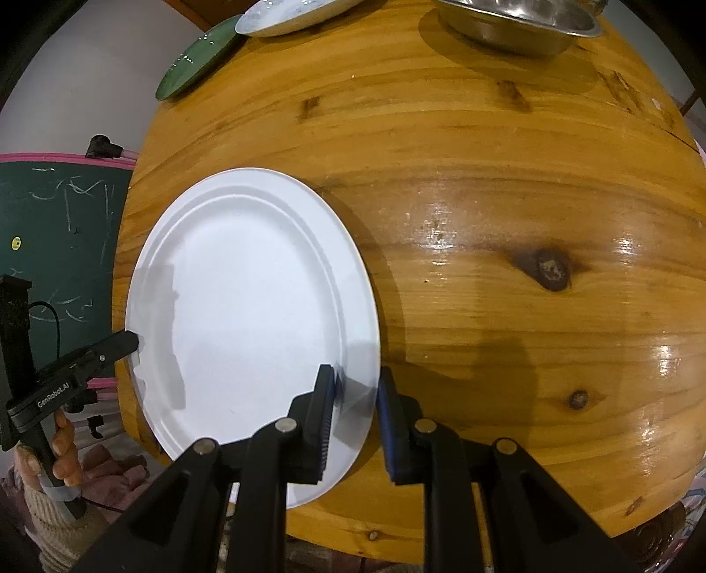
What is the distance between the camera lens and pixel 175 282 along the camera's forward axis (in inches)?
7.01

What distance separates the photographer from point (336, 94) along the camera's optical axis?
0.15 m

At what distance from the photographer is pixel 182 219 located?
6.46 inches

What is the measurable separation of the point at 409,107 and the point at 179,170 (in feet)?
0.71

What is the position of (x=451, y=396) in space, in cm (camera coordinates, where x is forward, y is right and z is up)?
(12.1, 4.8, -4.6)

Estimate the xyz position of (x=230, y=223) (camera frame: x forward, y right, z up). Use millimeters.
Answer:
(159, -81, 53)

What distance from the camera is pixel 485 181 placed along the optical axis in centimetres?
11.8

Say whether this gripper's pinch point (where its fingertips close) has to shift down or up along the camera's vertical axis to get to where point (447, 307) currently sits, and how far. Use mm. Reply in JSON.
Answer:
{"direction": "up", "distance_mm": 34}

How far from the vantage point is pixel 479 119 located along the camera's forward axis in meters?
0.12

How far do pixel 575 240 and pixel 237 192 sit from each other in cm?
19.6

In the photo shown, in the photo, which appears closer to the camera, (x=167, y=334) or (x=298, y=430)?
(x=298, y=430)

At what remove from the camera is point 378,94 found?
13.7 centimetres

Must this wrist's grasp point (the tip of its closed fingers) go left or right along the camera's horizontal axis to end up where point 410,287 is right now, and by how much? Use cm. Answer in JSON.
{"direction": "right", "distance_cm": 2.6}

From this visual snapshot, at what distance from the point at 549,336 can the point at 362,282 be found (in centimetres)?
9.7

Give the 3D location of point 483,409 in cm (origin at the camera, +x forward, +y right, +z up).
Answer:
(11.6, 6.4, -5.3)

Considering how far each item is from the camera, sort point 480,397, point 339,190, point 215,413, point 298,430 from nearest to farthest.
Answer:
1. point 298,430
2. point 480,397
3. point 339,190
4. point 215,413

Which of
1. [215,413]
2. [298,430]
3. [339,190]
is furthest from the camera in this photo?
[215,413]

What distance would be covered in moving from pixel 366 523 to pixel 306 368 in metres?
0.11

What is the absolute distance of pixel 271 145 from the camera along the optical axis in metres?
0.16

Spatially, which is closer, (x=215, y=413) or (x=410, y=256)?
(x=410, y=256)

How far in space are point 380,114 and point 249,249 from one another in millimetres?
118

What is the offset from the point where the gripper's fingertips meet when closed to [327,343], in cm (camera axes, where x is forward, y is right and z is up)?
(0.7, -1.4, 1.6)

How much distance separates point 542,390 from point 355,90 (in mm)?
214

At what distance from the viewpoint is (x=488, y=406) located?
0.12 metres

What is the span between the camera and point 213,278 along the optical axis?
16.5 centimetres

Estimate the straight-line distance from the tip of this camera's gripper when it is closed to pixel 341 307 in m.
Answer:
0.04

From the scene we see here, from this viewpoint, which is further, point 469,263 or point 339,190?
point 339,190
